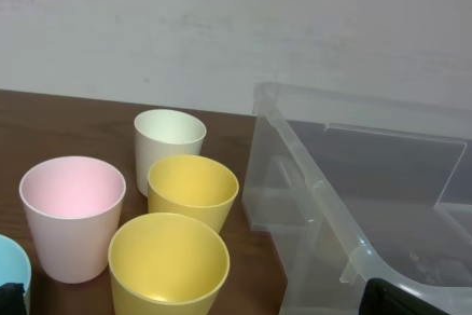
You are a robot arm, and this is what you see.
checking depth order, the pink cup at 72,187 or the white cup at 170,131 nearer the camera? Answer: Between the pink cup at 72,187 and the white cup at 170,131, the lens is nearest to the pink cup.
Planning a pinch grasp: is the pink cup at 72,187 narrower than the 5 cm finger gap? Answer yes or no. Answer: no
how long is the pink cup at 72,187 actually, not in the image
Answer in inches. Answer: The maximum extent of the pink cup at 72,187 is roughly 3.9 in.
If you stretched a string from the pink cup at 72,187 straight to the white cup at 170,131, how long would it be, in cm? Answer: Measured point to point, the pink cup at 72,187 and the white cup at 170,131 are 13.7 cm apart.
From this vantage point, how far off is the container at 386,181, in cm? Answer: The range from the camera to the container at 386,181 is 44.3 cm.
